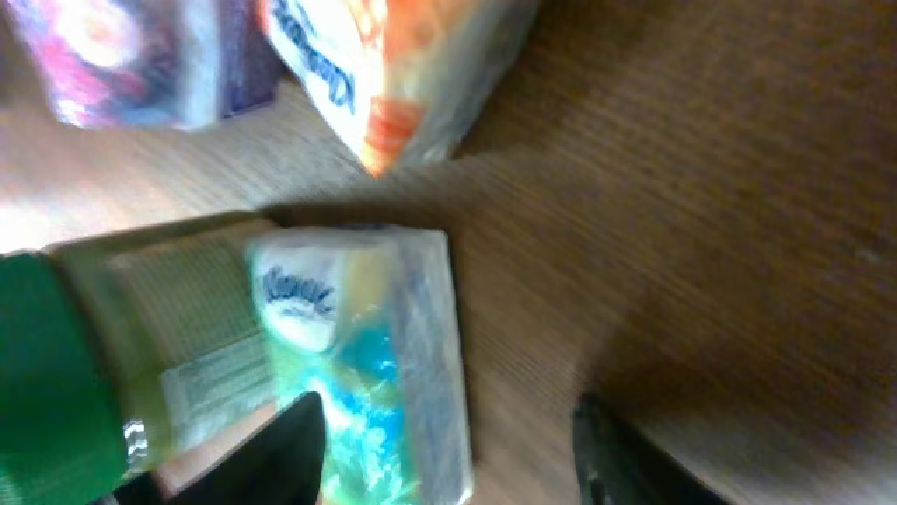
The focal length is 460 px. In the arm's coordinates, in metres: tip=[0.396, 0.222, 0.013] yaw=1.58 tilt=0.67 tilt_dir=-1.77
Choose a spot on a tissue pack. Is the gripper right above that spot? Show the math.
Tissue pack: at (373, 349)
Going straight down, the gripper lands at: (499, 372)
Error right in the image ≈ -0.018 m
Error up in the image ≈ 0.012 m
Image right, in the arm's axes = (cos(yaw), sin(yaw)) = (cos(1.58), sin(1.58)) = (-0.009, 1.000)
Image up, in the arm's axes = (-sin(yaw), cos(yaw)) = (-1.000, -0.009)
Move = error right * image right + error up * image up = -0.018 * (-0.009, 1.000) + 0.012 * (-1.000, -0.009) = (-0.012, -0.018) m
Target = tip + move = (0.396, 0.222) + (-0.012, -0.018) = (0.384, 0.204) m
Length of the move = sqrt((-0.012)^2 + (-0.018)^2) = 0.022 m
Lined up (within 0.02 m)? 0.022 >= 0.02, so no
